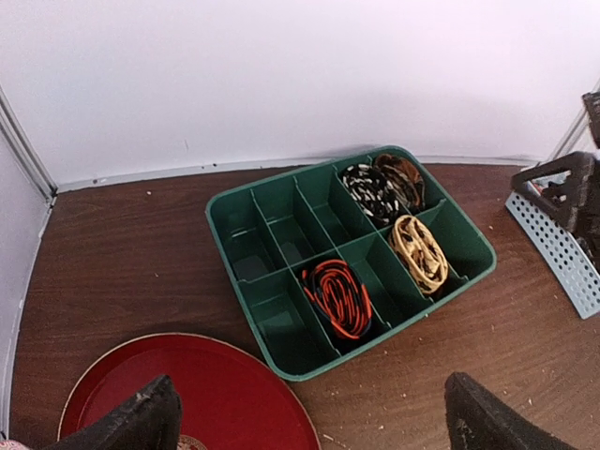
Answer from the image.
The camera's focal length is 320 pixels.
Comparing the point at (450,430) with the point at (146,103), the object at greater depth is the point at (146,103).
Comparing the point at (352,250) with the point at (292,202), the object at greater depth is the point at (292,202).
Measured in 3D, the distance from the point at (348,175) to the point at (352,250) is 11.2cm.
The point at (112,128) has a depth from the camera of 43.9cm.
